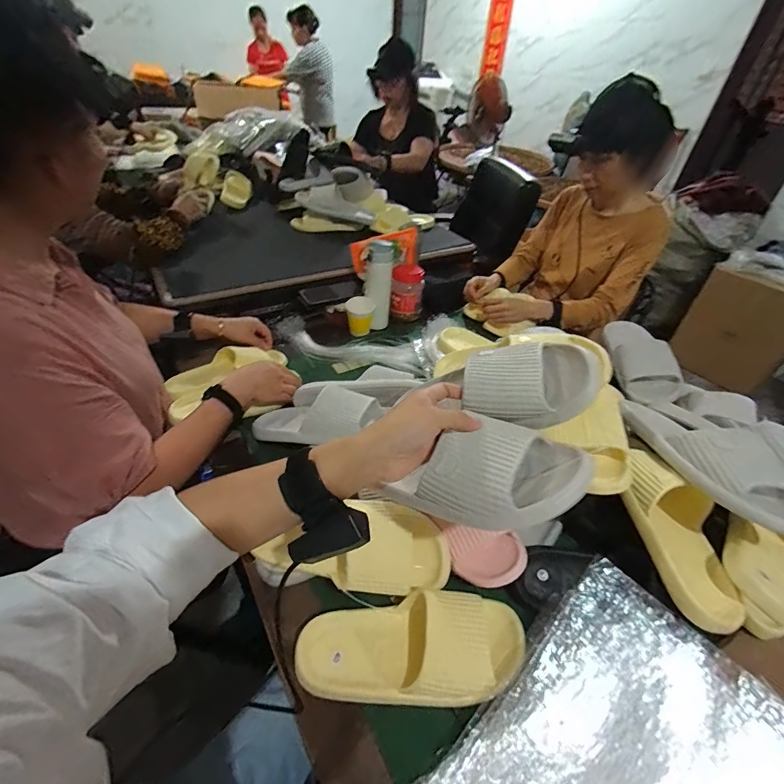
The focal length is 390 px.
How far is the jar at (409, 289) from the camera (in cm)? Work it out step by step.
Edge pixels: (409, 264), (405, 322)
True size across the view ≈ 16.2 cm
Size in the image = √((409 − 405)² + (322 − 264)²) = 58 px
Depth = focal length × true size / size in the image = 390 × 16.2 / 58 = 108.9 cm
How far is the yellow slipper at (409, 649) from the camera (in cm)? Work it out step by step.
Edge pixels: (296, 642), (524, 652)
True size across the view ≈ 26.4 cm
Size in the image = √((524 − 296)² + (652 − 642)²) = 228 px
Depth = focal length × true size / size in the image = 390 × 26.4 / 228 = 45.2 cm
